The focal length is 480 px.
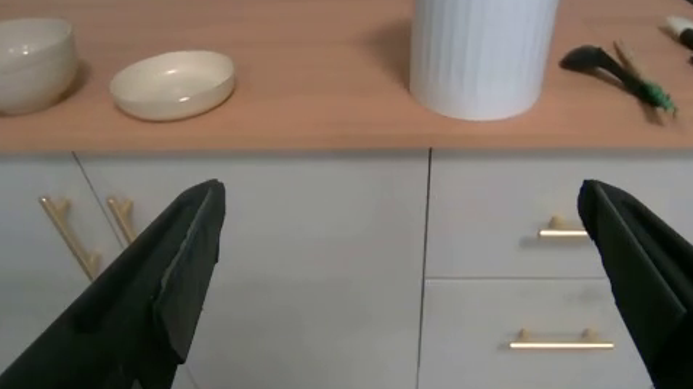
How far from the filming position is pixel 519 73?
0.433 m

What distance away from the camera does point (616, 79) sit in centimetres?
51.6

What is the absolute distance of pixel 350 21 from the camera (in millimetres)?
706

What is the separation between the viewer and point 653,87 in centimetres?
46.9

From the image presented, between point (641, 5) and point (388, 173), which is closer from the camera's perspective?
point (388, 173)

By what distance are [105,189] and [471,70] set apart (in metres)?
0.419

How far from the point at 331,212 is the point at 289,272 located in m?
0.124

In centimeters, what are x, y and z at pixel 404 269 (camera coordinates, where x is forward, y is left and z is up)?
(59.7, -7.4, -9.4)

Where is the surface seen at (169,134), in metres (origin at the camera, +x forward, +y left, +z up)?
(0.471, 0.170, 0.058)

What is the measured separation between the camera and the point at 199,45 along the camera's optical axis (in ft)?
2.133

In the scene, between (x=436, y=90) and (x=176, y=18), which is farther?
(x=176, y=18)

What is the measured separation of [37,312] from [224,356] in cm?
28.5

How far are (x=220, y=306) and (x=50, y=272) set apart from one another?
231 mm

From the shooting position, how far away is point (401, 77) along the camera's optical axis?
53.9cm

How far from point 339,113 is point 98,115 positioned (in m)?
0.250

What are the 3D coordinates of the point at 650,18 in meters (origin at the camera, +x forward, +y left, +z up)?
(0.666, -0.435, 0.253)

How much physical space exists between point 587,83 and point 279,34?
403 millimetres

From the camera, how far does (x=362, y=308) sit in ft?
2.153

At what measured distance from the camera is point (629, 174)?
0.482 m

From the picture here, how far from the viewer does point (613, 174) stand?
0.482 metres

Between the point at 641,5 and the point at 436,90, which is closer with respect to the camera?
the point at 436,90
